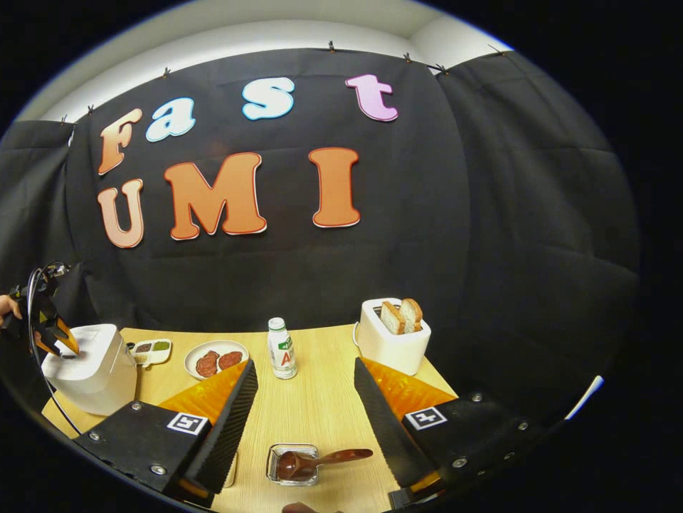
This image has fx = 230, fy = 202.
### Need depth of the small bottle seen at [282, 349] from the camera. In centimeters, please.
47.5 cm from the camera.

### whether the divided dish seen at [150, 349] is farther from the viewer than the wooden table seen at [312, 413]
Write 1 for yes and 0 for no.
1

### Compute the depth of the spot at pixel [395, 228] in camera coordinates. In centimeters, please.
It's roughly 81.1 cm from the lens.

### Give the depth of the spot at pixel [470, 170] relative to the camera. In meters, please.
Roughly 0.769 m.

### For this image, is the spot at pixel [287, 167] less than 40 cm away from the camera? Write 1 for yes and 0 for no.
0

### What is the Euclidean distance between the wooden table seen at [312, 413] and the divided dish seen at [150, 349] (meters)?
About 0.629 m, straight-line.

